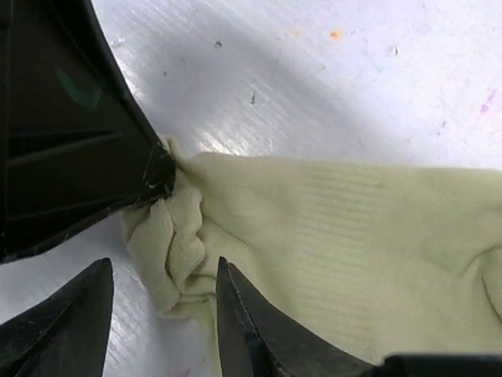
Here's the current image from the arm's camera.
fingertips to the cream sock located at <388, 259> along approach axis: 0.010 m
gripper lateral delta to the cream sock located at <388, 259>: Right: 0.074 m
